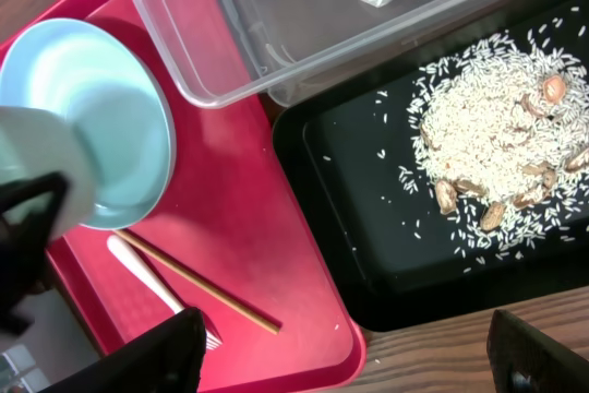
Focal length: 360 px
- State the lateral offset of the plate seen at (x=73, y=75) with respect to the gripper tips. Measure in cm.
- left 24.6 cm
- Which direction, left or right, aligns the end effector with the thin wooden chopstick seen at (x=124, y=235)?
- left
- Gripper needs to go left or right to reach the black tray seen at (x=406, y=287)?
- right
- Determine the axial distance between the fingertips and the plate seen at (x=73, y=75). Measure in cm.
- 25.7 cm
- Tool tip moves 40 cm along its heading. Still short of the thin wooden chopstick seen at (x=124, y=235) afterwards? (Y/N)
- N
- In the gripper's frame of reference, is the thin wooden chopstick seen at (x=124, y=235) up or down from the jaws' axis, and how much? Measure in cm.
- down 11.0 cm
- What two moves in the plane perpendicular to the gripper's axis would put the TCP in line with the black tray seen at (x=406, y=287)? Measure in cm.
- right 5.1 cm, down 12.6 cm
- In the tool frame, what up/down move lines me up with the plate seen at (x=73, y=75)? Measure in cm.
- up 3.9 cm
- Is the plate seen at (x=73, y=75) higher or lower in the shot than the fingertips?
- higher
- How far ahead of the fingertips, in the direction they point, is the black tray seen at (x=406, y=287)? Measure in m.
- 0.172 m
